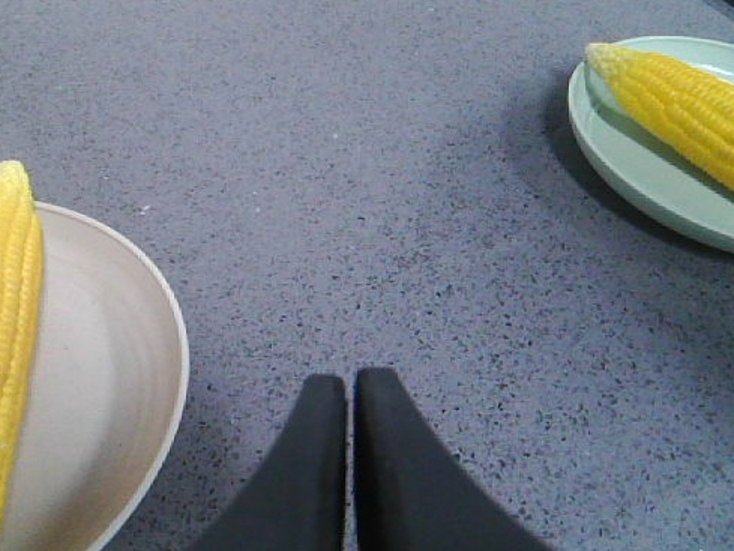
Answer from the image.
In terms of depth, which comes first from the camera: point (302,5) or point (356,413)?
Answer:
point (356,413)
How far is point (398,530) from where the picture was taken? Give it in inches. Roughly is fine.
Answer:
3
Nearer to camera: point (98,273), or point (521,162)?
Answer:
point (98,273)
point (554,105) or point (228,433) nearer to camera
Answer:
point (228,433)
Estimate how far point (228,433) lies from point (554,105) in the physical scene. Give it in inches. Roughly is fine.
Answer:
12
